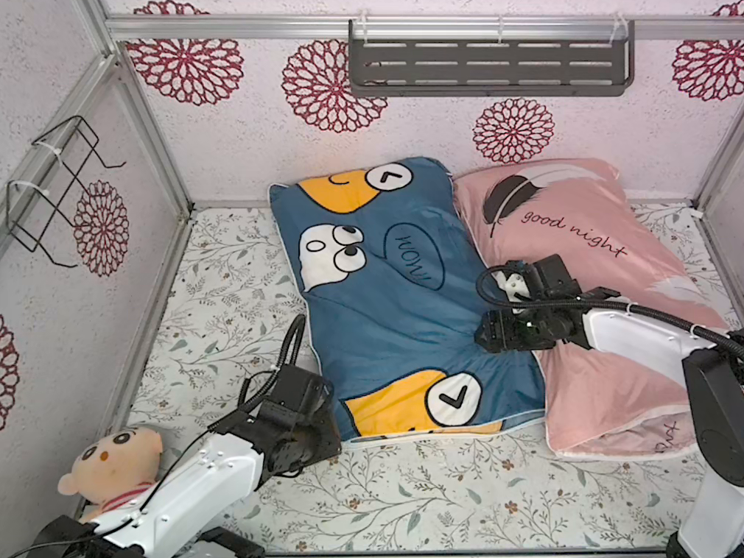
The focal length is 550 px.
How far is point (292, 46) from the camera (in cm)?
99.7
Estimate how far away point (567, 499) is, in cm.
83.8
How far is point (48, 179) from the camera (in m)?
0.784
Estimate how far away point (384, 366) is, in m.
0.915
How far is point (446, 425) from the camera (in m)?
0.906
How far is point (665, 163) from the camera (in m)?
1.220
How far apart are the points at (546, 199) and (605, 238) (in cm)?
14.7
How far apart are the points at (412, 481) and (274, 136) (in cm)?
72.8
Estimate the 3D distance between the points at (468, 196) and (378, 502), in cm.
61.9
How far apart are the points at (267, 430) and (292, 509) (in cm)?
26.2
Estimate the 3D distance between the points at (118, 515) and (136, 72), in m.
0.836
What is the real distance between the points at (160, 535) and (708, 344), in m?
0.529
